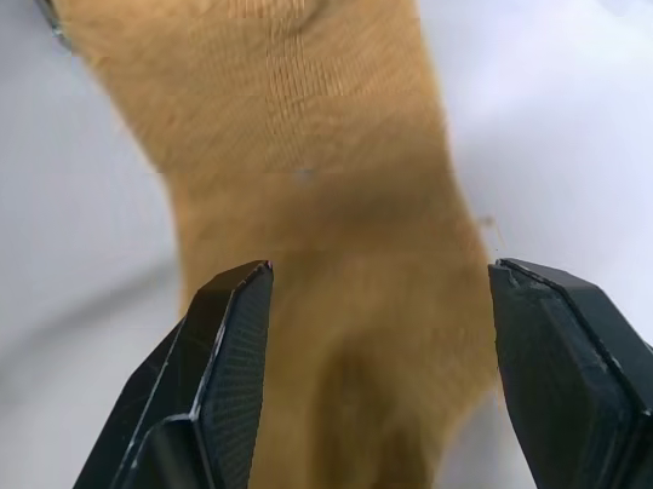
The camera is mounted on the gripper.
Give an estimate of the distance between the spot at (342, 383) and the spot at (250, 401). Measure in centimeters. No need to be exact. 4 centimeters
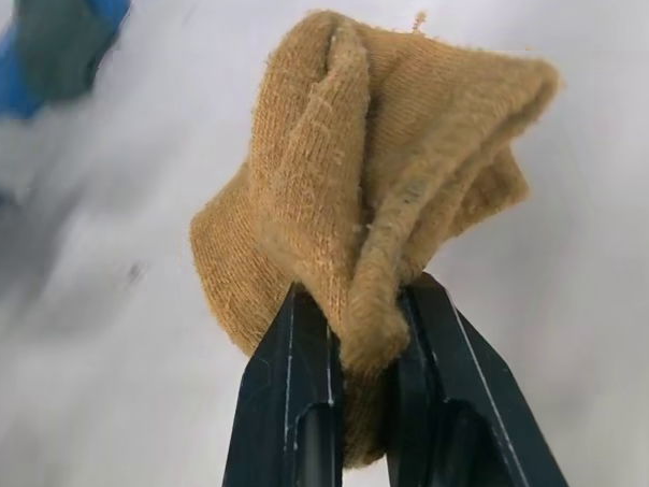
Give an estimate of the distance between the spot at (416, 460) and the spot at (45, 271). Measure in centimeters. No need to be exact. 32 centimeters
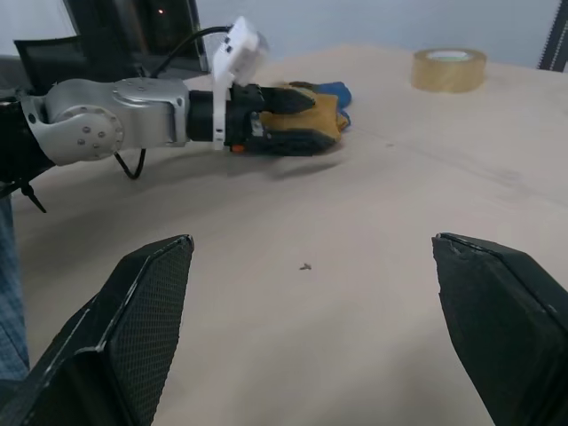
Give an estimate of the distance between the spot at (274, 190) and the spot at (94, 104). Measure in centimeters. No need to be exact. 17 centimeters
